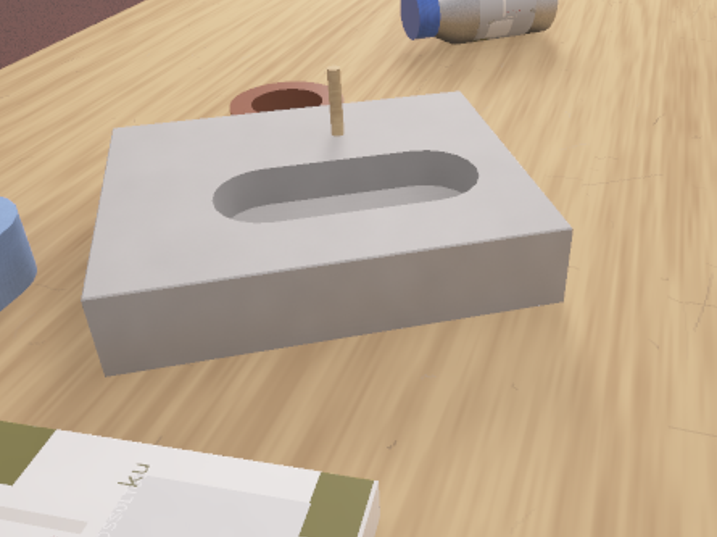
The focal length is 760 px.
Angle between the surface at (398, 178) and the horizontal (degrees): 89
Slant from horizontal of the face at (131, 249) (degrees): 0
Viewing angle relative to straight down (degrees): 56
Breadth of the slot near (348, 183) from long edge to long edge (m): 0.04
